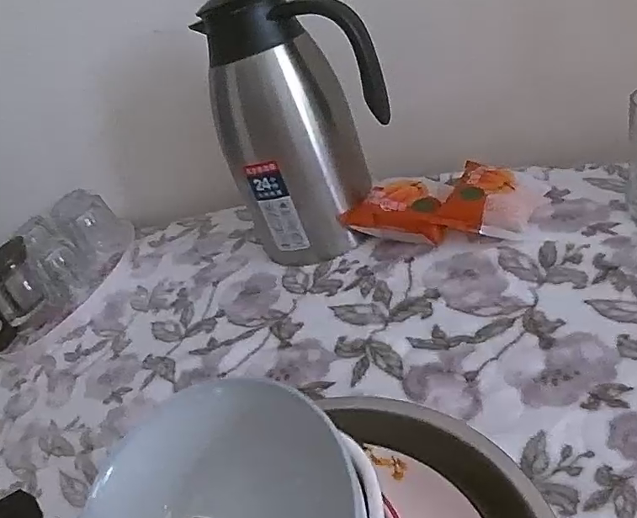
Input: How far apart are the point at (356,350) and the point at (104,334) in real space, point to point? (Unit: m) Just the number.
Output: 0.328
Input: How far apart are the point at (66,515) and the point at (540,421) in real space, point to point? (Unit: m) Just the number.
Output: 0.390
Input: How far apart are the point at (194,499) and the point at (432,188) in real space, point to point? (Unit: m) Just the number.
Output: 0.382
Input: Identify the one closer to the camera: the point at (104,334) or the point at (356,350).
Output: point at (356,350)
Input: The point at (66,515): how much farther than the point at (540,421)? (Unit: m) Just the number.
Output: 0.082
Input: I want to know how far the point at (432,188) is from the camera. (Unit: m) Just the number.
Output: 0.488
